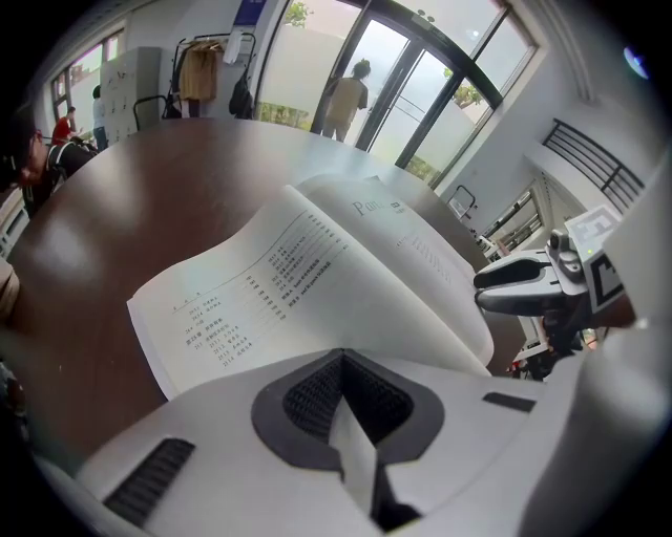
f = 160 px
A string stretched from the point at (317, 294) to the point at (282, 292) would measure 2.8 centimeters.
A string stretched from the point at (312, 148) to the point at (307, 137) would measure 11.3 centimeters.
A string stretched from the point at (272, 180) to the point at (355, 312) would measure 21.4 centimeters.
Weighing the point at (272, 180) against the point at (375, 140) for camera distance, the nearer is the point at (272, 180).
